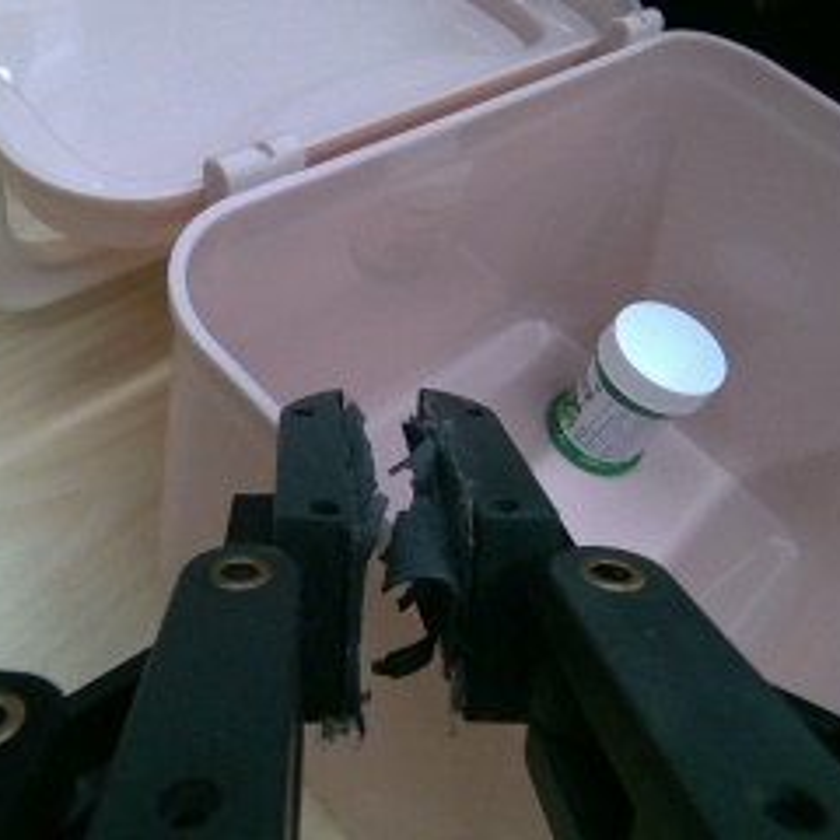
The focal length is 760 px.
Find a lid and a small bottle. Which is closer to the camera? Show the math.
Lid: at (113, 92), depth ≈ 21.7 cm
Small bottle: at (656, 372), depth ≈ 24.4 cm
Comparison: 21.7 < 24.4
Closer: lid
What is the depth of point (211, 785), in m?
0.050
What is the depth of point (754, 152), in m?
0.242
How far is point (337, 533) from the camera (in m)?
0.078
